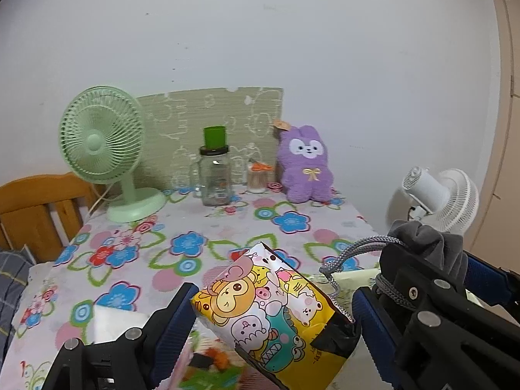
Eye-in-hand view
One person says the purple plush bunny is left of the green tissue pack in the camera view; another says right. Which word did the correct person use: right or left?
Right.
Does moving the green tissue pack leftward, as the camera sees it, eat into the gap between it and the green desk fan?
Yes.
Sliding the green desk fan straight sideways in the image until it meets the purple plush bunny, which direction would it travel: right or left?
Right.
